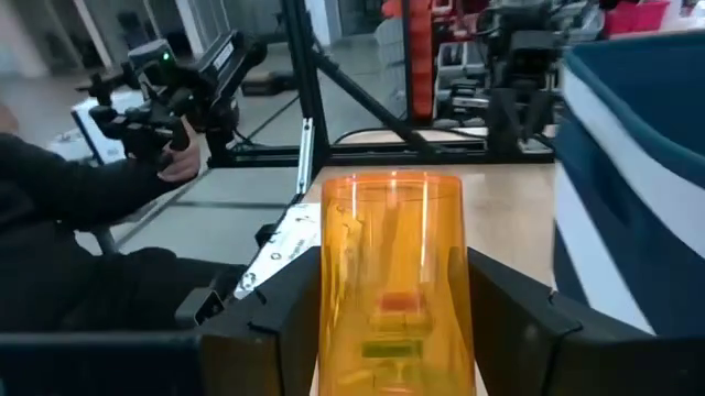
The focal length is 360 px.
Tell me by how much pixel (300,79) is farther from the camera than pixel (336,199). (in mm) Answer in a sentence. That's about 579 millimeters.
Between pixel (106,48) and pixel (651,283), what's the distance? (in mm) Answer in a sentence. That's roughly 5875 millimeters.
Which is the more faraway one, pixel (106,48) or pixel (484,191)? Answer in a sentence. My answer is pixel (106,48).
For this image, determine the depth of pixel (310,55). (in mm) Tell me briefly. Looks like 640 millimeters.
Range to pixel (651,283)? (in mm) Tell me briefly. Close to 183 millimeters.
